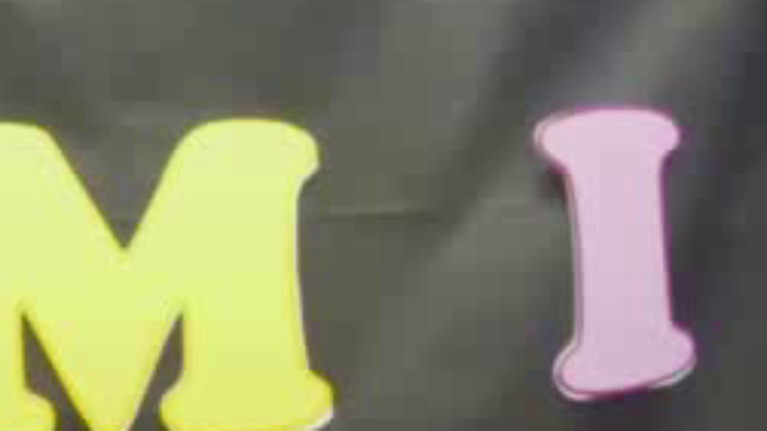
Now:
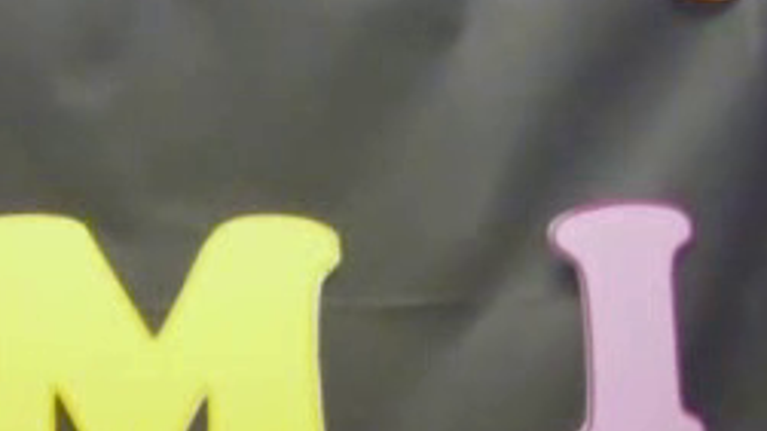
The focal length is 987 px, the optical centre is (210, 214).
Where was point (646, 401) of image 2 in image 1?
[635, 316]
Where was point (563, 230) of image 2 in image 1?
[548, 136]
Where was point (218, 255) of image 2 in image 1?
[189, 163]
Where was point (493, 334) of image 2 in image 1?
[476, 243]
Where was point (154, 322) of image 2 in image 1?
[123, 236]
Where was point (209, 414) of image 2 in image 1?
[184, 333]
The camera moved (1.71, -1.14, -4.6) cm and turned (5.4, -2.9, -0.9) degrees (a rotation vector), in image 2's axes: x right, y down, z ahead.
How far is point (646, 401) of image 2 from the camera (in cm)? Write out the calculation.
In image 1: (635, 316)
Lens distortion: too large to triangulate
Depth by eye ≈ 84.5 cm
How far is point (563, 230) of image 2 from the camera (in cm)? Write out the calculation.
In image 1: (548, 136)
Lens distortion: too large to triangulate
Depth by eye ≈ 87.2 cm
